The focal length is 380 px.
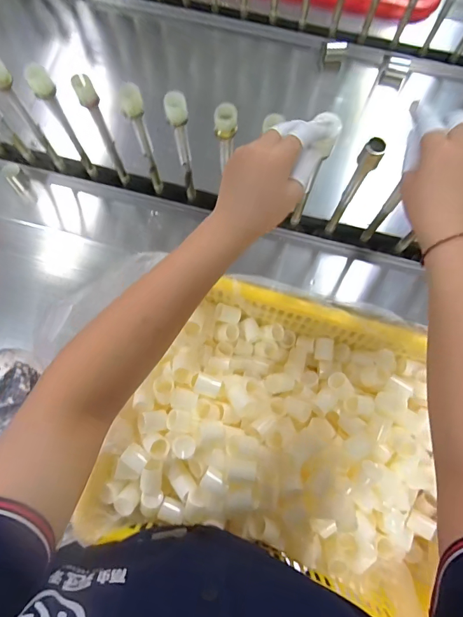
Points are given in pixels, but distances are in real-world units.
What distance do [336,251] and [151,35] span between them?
1.815ft

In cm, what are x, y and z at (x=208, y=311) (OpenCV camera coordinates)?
(-3.5, 0.5, 58.8)

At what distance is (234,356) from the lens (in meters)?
0.59

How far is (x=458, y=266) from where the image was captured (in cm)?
32.6

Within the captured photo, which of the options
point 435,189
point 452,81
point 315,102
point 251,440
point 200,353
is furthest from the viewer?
point 315,102

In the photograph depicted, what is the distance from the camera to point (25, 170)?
56.8 centimetres

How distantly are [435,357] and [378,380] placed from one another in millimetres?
196

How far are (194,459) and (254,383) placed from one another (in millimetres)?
127

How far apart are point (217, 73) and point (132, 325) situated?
64.6cm

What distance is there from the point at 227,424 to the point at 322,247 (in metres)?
0.29

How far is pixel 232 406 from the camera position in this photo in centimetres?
50.3

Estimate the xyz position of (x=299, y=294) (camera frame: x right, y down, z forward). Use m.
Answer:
(0.091, -0.019, 0.516)

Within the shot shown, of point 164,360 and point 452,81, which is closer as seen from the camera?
point 164,360

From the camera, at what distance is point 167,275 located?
33.0cm

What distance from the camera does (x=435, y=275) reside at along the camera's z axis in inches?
13.28

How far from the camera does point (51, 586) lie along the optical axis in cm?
22.5

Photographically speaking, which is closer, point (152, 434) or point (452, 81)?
point (152, 434)

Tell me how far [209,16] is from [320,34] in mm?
190

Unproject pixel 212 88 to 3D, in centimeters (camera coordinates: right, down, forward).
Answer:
(-3.8, -45.0, 78.4)

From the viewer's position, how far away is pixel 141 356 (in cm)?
32.5

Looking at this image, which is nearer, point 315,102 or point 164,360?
point 164,360

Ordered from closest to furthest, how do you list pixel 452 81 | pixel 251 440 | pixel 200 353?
pixel 251 440 → pixel 200 353 → pixel 452 81

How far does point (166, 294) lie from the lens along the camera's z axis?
1.077ft
